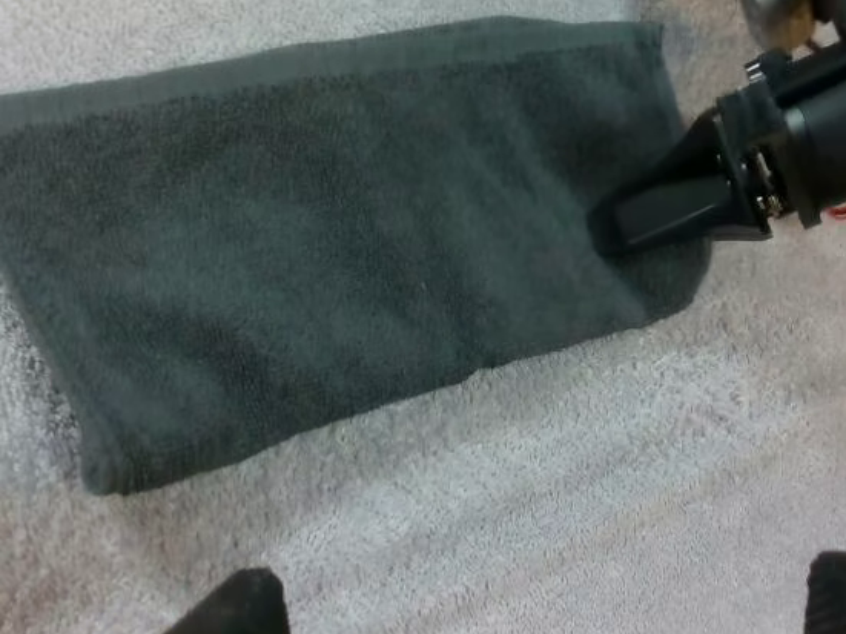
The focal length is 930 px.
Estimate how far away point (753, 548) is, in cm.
43.6
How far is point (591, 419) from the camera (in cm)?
40.4
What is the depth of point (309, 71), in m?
0.370
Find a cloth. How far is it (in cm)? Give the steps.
Position in the image: (267, 247)
Endpoints: (307, 46), (385, 401)
Span in pixels = √((385 − 307)² + (401 − 46)²) = 363 px
True span ≈ 14.4 cm
Distance = focal length × true span ÷ span in pixels = 930 × 14.4 ÷ 363 = 36.9 cm
